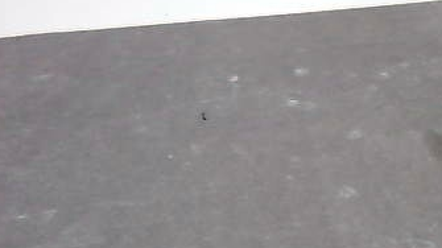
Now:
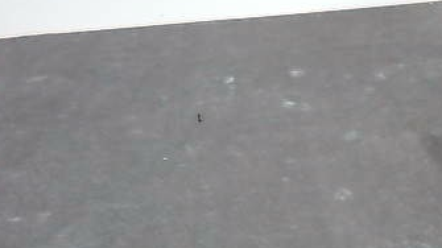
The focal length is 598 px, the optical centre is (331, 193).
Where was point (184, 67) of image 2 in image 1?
[188, 66]
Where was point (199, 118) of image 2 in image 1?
[204, 116]
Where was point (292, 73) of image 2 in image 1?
[296, 71]
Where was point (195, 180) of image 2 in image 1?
[200, 178]
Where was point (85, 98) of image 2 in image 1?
[90, 96]
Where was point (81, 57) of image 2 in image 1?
[86, 56]
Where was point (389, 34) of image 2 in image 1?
[393, 34]
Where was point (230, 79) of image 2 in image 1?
[234, 78]
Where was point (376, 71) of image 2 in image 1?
[380, 70]
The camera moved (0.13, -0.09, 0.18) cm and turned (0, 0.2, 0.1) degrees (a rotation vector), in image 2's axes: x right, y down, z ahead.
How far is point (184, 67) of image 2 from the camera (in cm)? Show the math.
Same point in image 1: (188, 66)
Lens distortion: small
Corrected for the turn = (188, 66) rotated by (0, -0.2, -0.1) degrees = (186, 66)
Parallax in x = 186 − 184 = 2 px, too small to triangulate
Estimated depth ≈ 58.7 cm
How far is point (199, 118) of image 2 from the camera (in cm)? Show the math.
Same point in image 1: (204, 116)
Lens distortion: small
Corrected for the turn = (204, 116) rotated by (0, -0.2, -0.1) degrees = (202, 116)
Parallax in x = 202 − 199 = 3 px, too small to triangulate
Estimated depth ≈ 49.3 cm
